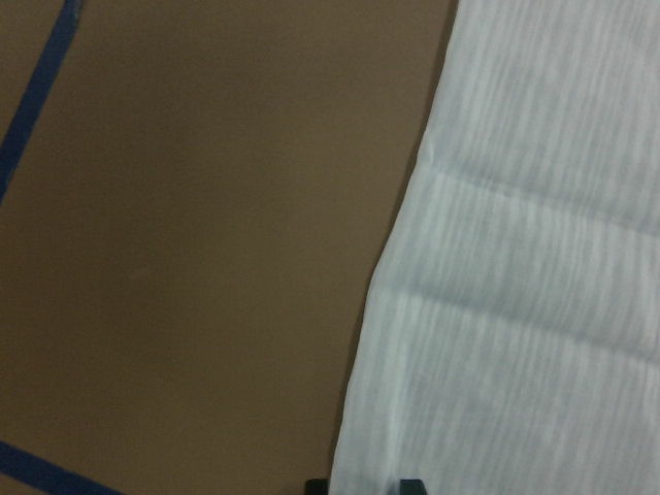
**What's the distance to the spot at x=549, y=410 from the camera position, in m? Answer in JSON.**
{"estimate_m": 0.158}

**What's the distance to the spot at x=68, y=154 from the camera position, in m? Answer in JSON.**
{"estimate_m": 0.183}

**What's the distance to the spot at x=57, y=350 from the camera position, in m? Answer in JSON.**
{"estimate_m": 0.173}

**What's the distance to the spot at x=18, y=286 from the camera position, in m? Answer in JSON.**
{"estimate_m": 0.177}

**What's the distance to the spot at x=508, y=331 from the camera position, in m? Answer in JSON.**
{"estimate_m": 0.163}

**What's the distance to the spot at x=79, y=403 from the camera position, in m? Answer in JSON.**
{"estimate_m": 0.170}

